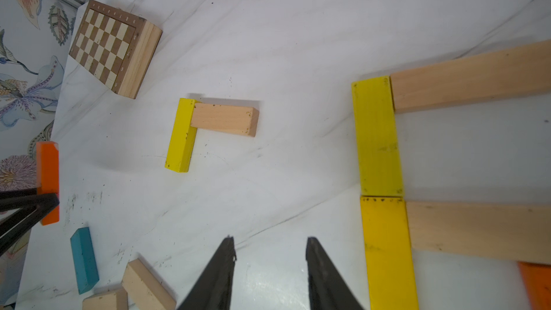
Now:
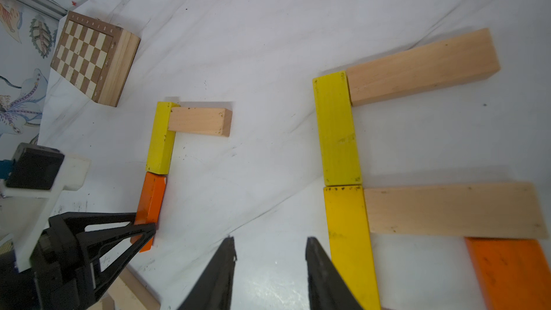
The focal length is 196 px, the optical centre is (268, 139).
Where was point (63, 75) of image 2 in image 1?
[82, 64]
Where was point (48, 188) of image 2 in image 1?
moved
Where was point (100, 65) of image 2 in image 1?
[121, 56]
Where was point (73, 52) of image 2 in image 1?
[93, 41]
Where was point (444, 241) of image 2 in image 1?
[493, 263]
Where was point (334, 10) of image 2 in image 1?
[375, 12]
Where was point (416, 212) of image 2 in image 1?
[465, 231]
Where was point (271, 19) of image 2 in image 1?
[304, 18]
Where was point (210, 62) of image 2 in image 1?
[236, 59]
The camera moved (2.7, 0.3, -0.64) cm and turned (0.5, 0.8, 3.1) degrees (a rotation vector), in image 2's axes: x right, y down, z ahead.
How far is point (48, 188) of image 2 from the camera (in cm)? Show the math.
In image 1: it moved, so can't triangulate
Estimated depth ≈ 16.2 cm
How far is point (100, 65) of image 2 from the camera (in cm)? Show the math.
In image 1: (121, 56)
Lens distortion: small, but non-square pixels can throw off triangulation
Estimated depth ≈ 31.9 cm
